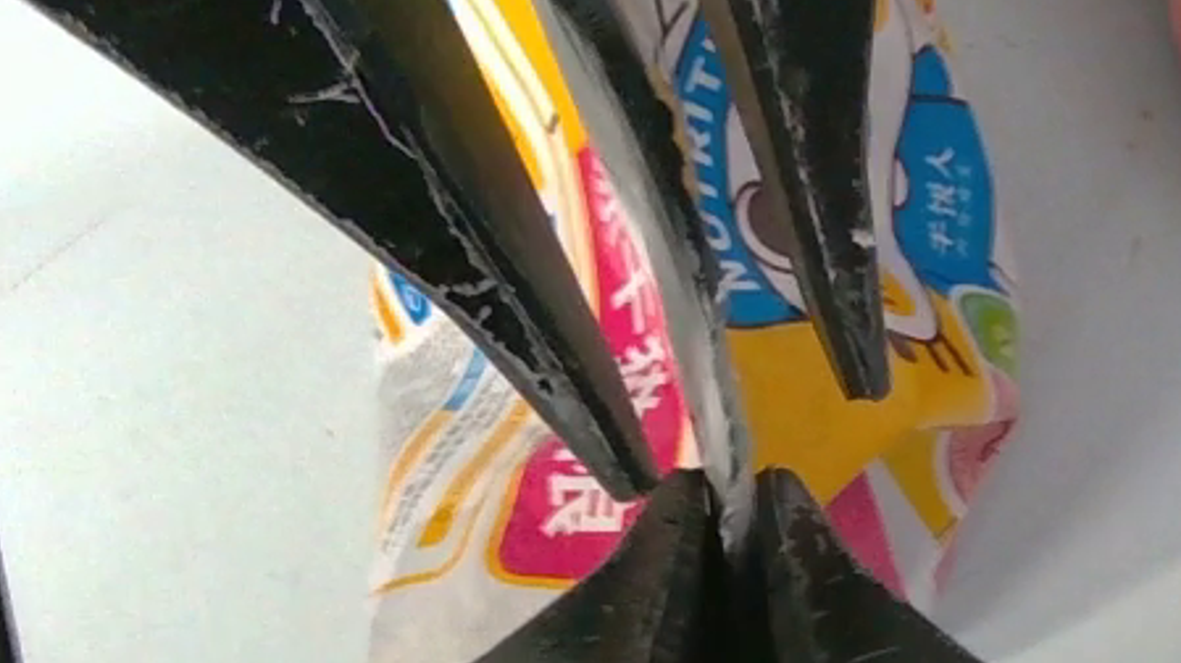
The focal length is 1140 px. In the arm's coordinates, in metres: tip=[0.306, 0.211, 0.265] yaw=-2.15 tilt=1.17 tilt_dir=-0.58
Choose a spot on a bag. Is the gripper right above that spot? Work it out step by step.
Bag: at (900, 198)
Spot straight below the gripper: (734, 614)
Offset right in the image: about 0.040 m
Offset up in the image: about 0.087 m
Image right, in the arm's axes = (cos(yaw), sin(yaw)) = (cos(-2.15), sin(-2.15)) = (-0.547, -0.837)
Image up, in the arm's axes = (-sin(yaw), cos(yaw)) = (0.837, -0.547)
Move = offset right * image right + offset up * image up = 0.040 * (-0.547, -0.837) + 0.087 * (0.837, -0.547) = (0.051, -0.081) m
Target = tip + move = (0.306, 0.211) + (0.051, -0.081) = (0.357, 0.130) m
Length of the move = sqrt(0.051^2 + (-0.081)^2) = 0.096 m
Lined up (within 0.02 m)? 0.096 >= 0.02, so no
